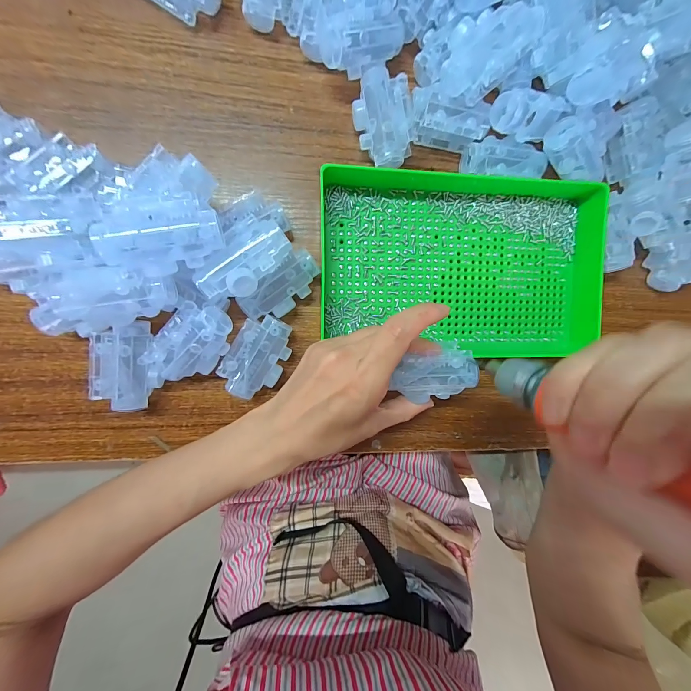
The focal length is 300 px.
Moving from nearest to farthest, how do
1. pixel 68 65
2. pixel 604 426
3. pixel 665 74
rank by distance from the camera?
pixel 604 426 → pixel 68 65 → pixel 665 74

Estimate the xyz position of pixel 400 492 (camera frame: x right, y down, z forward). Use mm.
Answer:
(71, 189, 384)

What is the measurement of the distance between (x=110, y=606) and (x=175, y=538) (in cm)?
16.7

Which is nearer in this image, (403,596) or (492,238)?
(492,238)

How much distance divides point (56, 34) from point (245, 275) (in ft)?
0.782

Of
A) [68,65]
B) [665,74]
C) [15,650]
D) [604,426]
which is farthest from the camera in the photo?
[665,74]

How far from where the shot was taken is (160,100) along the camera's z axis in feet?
0.780

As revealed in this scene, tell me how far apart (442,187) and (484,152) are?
40 mm

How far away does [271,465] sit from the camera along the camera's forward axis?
0.659 feet

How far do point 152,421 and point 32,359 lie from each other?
0.104 metres

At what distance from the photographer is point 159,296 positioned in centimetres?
20.5

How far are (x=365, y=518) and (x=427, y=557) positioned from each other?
0.285ft

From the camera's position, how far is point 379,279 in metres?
0.261

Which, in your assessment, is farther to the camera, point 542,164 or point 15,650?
point 542,164

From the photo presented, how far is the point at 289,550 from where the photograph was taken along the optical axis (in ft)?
1.095

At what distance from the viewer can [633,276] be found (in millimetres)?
307

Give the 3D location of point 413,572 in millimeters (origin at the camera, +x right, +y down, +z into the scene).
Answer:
(76, 253, 332)

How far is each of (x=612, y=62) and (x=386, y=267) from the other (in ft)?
0.688

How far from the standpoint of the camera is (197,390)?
26.0 cm

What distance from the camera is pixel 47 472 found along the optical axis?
0.916m

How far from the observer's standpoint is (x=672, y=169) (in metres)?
0.266

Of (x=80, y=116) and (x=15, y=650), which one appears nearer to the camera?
(x=15, y=650)

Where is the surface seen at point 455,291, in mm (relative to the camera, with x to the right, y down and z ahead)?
(100, -49, 271)
